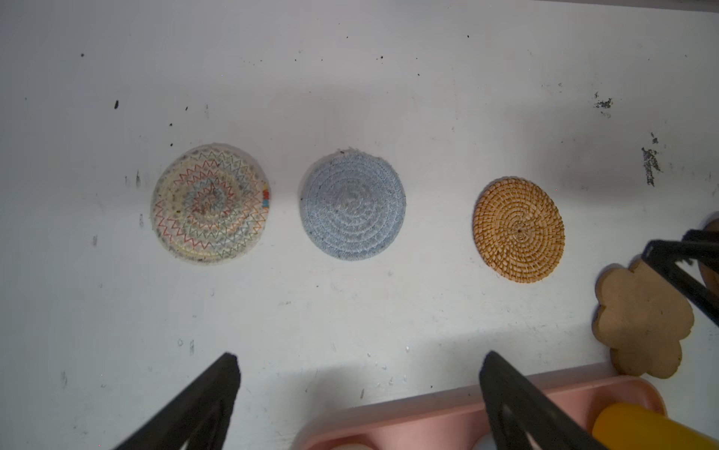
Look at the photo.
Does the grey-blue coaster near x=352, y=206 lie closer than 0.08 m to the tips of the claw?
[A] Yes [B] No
B
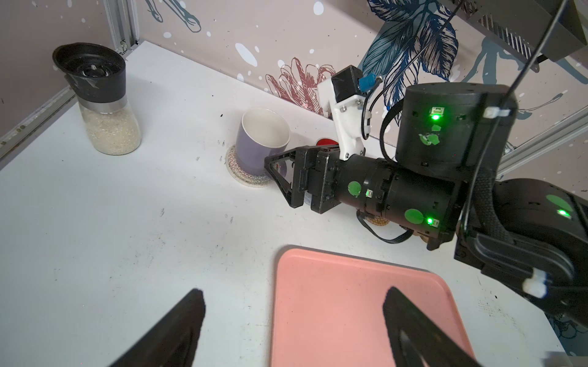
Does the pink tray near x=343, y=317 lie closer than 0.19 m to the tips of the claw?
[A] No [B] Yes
A
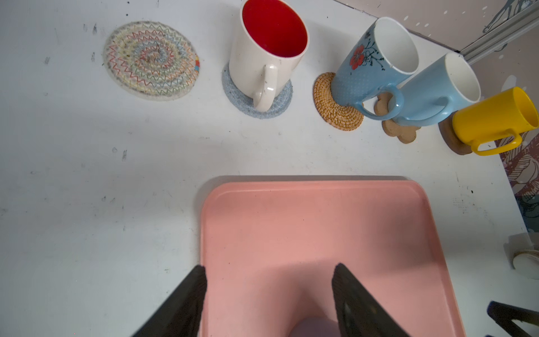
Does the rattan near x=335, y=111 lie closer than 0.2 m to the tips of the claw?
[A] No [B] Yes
A
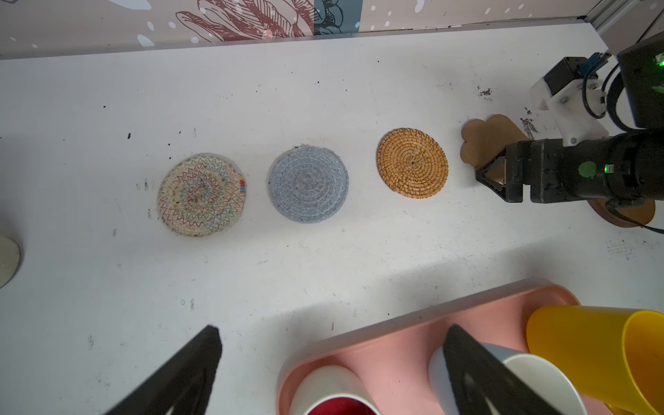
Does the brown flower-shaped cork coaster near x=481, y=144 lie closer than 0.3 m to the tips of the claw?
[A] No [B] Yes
A
